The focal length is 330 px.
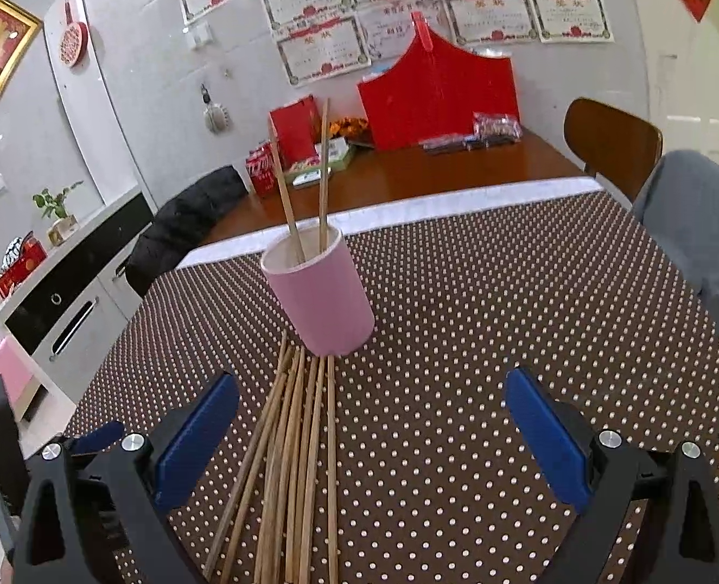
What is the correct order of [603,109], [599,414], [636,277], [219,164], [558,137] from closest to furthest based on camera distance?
[599,414]
[636,277]
[603,109]
[558,137]
[219,164]

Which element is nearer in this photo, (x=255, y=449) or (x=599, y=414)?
(x=599, y=414)

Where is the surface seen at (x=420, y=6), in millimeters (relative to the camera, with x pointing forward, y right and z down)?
(702, 169, -834)

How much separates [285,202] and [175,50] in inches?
44.32

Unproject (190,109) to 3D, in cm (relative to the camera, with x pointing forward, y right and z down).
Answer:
(100.1, -64.1, -67.1)

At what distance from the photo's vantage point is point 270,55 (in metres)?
0.858

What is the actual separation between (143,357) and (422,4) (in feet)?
3.602

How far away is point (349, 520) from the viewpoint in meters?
0.197

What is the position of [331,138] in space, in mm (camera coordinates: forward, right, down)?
(903, -85, -445)

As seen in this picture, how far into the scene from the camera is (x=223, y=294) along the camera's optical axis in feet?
1.585

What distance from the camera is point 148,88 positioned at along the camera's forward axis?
943 millimetres

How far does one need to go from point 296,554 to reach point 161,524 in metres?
0.195

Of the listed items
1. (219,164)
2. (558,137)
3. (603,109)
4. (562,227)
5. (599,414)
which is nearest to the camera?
(599,414)

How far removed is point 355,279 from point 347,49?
892 mm

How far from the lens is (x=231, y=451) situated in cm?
26.8

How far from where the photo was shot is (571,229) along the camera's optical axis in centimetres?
36.0

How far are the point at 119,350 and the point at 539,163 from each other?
2.710ft

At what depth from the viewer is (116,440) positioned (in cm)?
22.0

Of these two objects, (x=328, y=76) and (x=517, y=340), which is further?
(x=328, y=76)

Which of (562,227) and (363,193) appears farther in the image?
(363,193)

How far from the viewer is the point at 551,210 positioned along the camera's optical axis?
403 millimetres

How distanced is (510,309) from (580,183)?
31.4 centimetres

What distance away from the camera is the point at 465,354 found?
282mm
